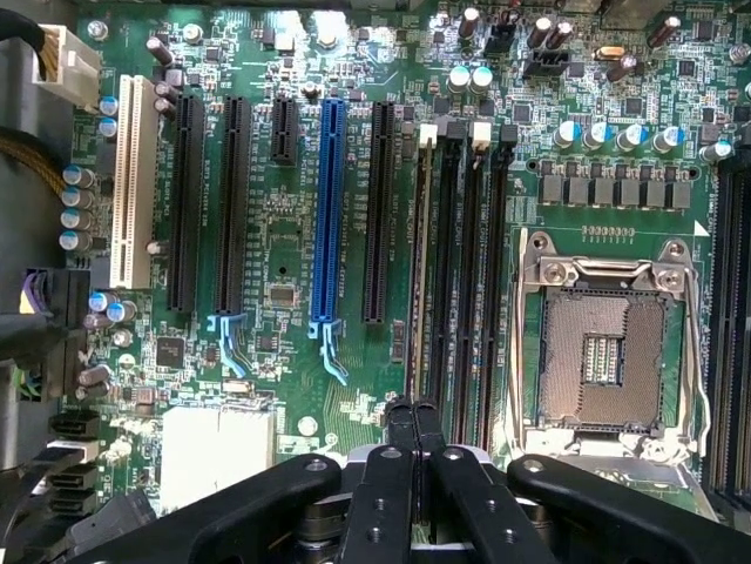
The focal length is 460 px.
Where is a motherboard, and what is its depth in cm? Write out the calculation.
Pixel: (337, 212)
Opposite edges: (69, 253), (712, 259)
Size in pixels = sqrt((712 - 69)**2 + (259 - 253)**2) = 643 px
Real size ~ 27.2 cm
Distance from the camera = focal length * real size / size in pixels = 460 * 27.2 / 643 = 19.5 cm
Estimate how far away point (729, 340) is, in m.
0.187
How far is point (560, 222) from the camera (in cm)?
19.1
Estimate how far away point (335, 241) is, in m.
0.188
